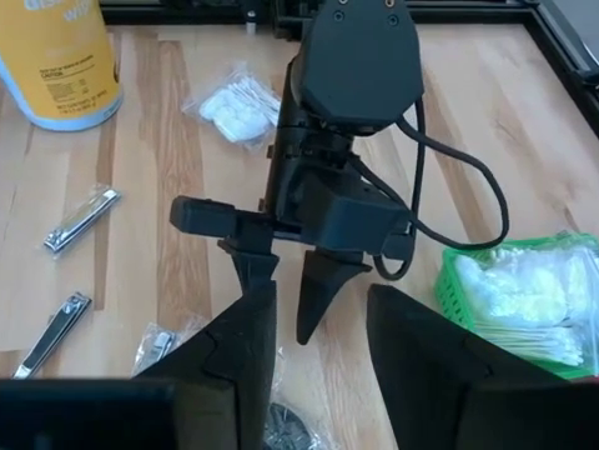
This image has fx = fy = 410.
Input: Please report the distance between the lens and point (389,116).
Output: Estimated at 20.3 centimeters.
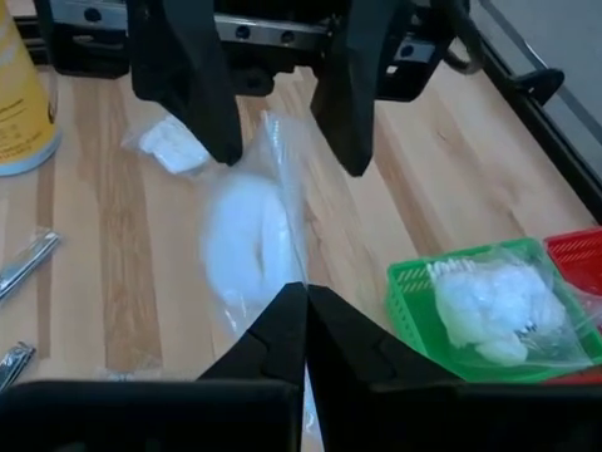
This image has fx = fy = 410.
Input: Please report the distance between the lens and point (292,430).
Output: Estimated at 4.0 centimeters.
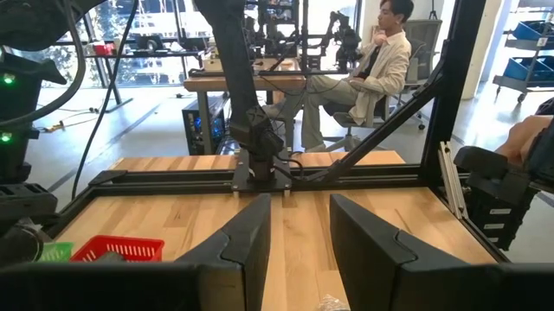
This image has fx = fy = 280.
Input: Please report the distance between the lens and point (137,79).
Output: Estimated at 429.7 centimeters.
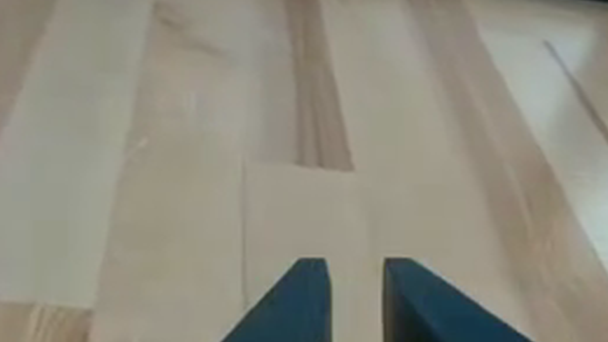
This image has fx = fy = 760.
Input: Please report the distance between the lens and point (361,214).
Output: Estimated at 27.5 centimeters.
